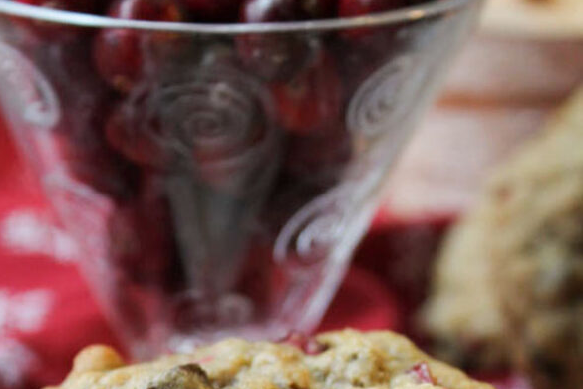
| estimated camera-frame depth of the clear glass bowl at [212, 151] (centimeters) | 31 |
